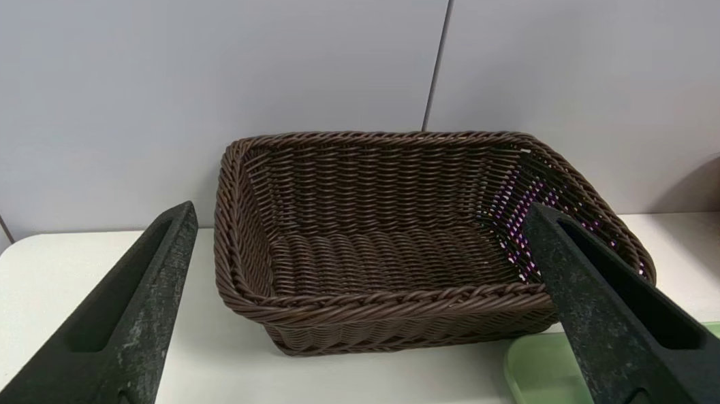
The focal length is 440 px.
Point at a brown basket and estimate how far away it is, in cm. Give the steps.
Position in the image: (374, 262)
Edges: (427, 132), (439, 345)
Apparent size = sqrt((439 - 427)^2 + (345 - 132)^2) = 213 px
Physical size ≈ 19.2 cm
Depth = focal length * physical size / apparent size = 440 * 19.2 / 213 = 39.7 cm
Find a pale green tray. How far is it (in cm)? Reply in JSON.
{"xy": [541, 367], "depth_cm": 34.0}
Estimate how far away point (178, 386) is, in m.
0.324
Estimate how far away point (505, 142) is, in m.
0.412
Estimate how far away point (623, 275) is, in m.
0.089
